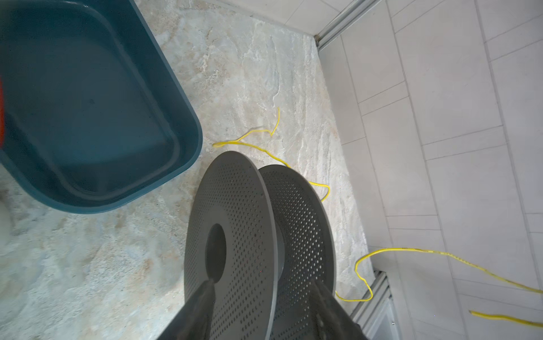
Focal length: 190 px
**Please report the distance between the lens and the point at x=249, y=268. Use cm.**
14.7 cm or so.

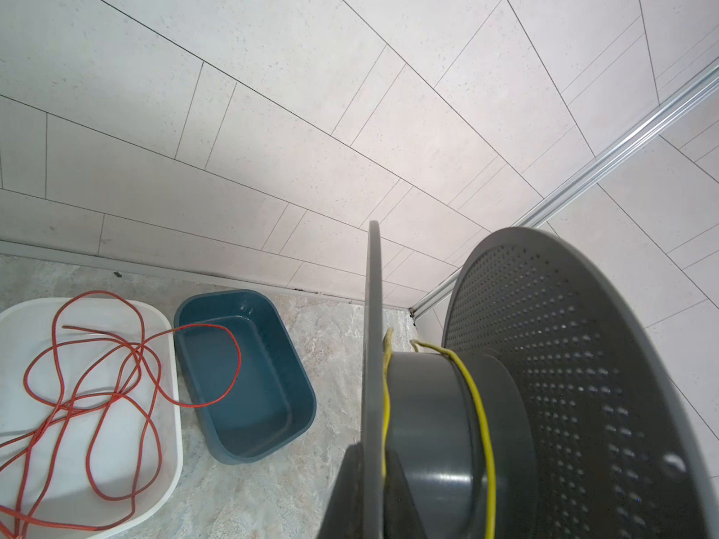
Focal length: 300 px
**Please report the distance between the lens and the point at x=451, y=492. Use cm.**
10.3 cm or so.

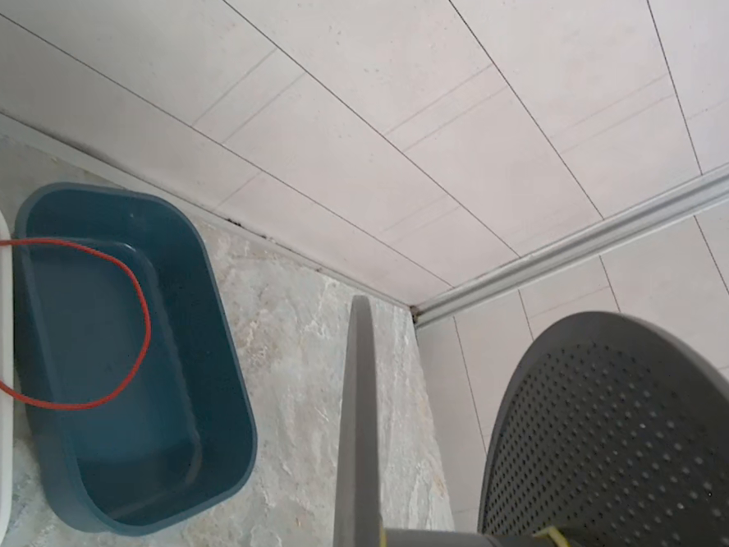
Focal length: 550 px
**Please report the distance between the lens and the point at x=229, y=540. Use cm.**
48.0 cm or so.

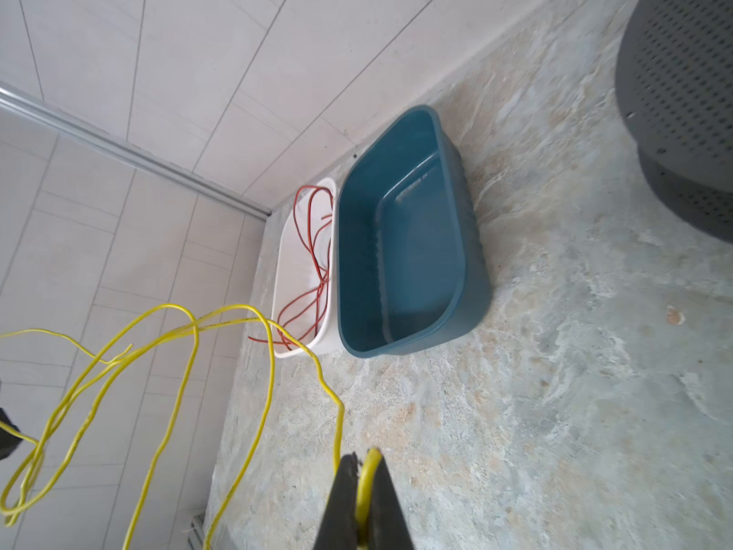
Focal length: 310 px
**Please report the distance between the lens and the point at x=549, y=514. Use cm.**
20.4 cm or so.

